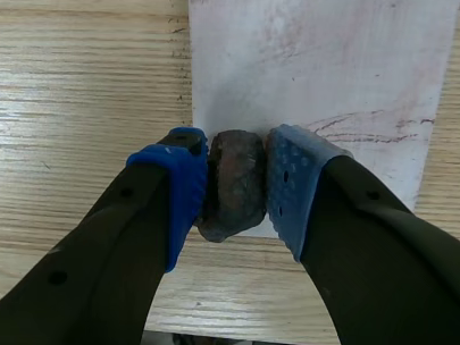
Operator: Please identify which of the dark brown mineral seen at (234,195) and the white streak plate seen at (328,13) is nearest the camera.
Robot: white streak plate
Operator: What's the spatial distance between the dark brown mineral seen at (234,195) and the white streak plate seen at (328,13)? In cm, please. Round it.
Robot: 6
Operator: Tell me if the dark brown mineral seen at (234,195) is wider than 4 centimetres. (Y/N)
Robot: N.
